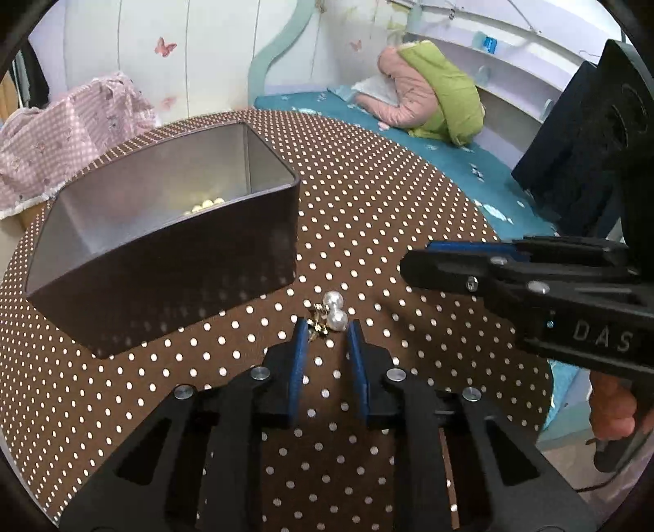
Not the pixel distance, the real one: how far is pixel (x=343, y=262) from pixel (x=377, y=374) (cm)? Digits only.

9.3

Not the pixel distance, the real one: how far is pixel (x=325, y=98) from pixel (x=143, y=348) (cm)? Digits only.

166.5

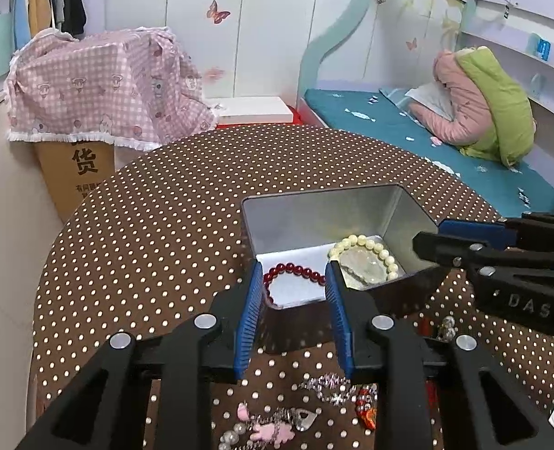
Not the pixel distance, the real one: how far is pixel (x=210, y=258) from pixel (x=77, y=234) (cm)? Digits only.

15.5

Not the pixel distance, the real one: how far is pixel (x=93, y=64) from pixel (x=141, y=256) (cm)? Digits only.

75.8

